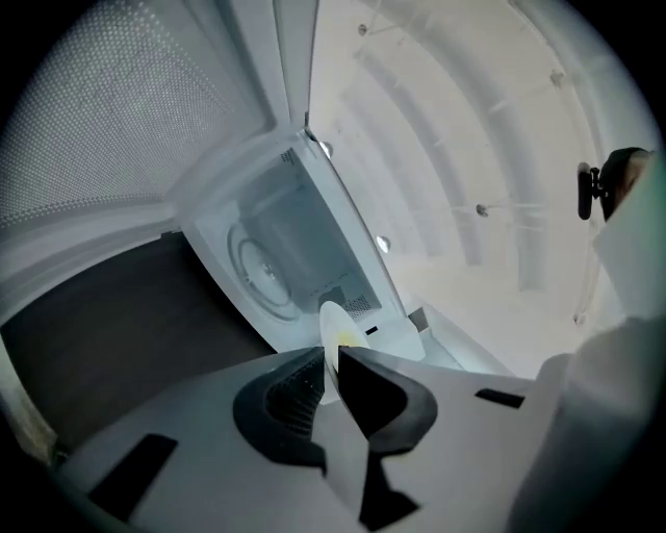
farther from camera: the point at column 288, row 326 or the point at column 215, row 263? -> the point at column 288, row 326
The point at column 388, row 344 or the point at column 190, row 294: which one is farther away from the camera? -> the point at column 388, row 344
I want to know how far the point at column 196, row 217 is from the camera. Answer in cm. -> 19.0 cm
